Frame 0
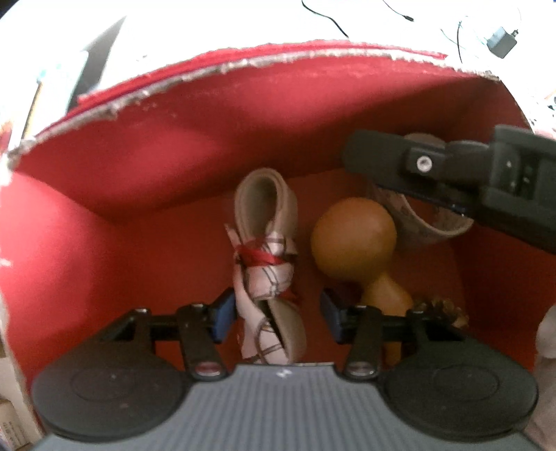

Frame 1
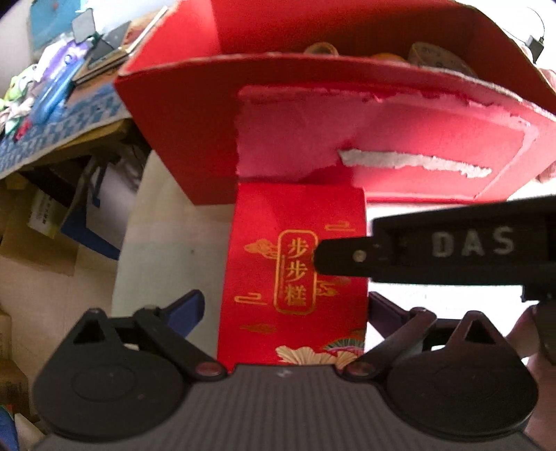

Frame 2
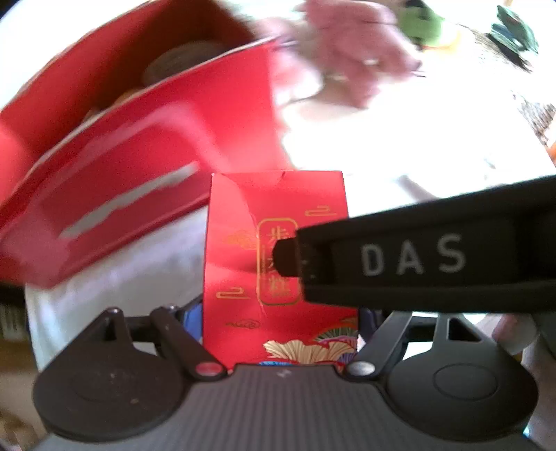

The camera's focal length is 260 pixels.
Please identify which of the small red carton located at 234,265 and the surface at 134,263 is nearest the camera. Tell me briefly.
Going with the small red carton located at 234,265.
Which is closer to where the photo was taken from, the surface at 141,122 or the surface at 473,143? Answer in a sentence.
I'd say the surface at 141,122.
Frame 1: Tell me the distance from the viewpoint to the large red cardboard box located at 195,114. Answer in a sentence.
I'd say 4.2 in.
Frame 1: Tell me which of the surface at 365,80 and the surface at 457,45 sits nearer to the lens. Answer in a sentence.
It's the surface at 365,80.
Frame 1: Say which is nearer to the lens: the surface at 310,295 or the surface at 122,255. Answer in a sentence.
It looks like the surface at 310,295 is nearer.
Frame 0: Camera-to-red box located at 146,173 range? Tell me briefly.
5.1 in or so.
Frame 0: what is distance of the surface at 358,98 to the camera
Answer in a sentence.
The camera is 4.8 in from the surface at 358,98.
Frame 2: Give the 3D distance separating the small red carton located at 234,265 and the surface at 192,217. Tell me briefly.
Roughly 3.9 in in a straight line.
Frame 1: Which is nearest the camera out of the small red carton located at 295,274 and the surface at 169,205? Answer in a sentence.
It looks like the small red carton located at 295,274 is nearer.
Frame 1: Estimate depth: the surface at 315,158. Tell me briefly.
Looks like 5.5 in.
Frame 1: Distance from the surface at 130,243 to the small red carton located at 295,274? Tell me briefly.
Somewhere around 5.9 in.
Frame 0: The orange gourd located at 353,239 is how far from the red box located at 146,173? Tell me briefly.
roughly 5.0 in
